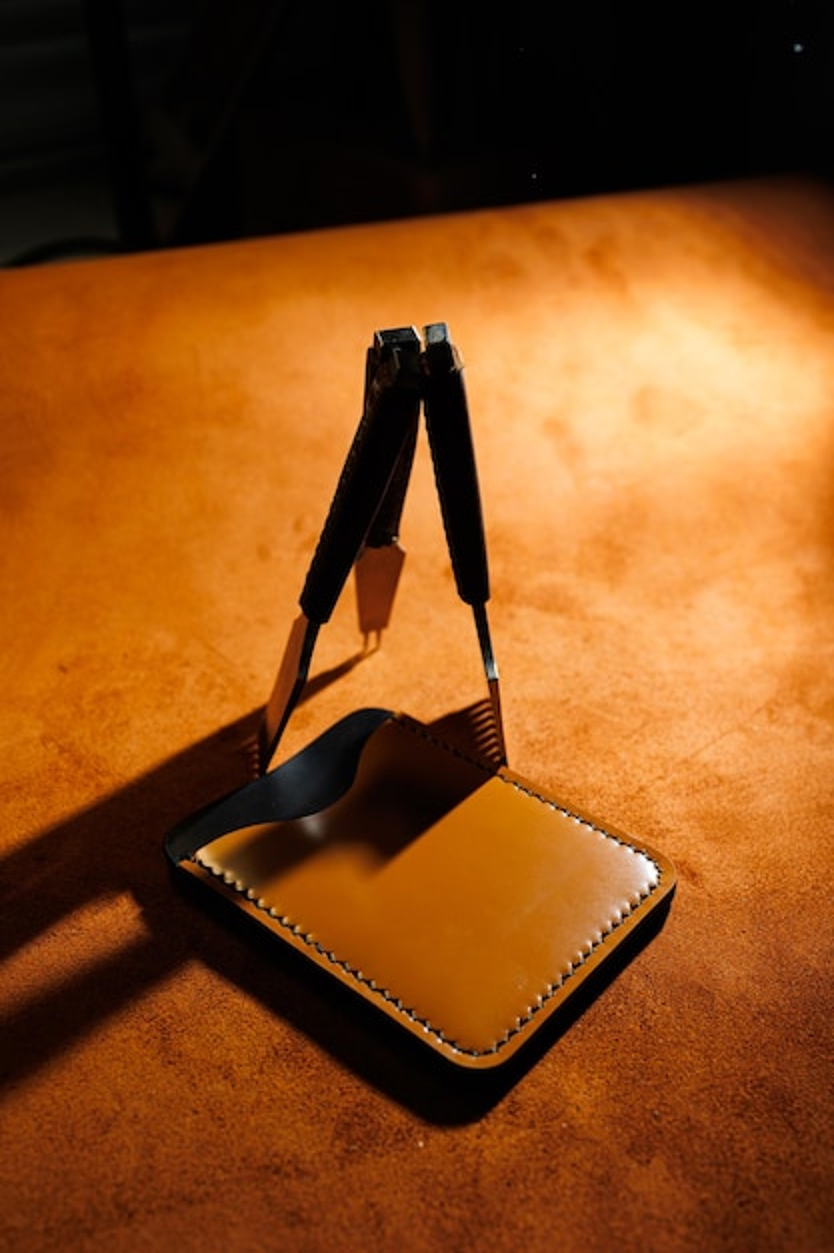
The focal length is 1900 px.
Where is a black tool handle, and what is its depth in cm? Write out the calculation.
Position in the image: (367, 467)
Edges: (315, 621), (413, 329)
Span in pixels = √((413 - 315)² + (621 - 329)²) = 308 px
True span ≈ 7.3 cm
Distance from the camera = focal length × true span / span in pixels = 1900 × 7.3 / 308 = 45.0 cm
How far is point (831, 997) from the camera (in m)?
0.45
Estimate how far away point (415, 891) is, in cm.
44.8
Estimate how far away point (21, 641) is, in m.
0.55
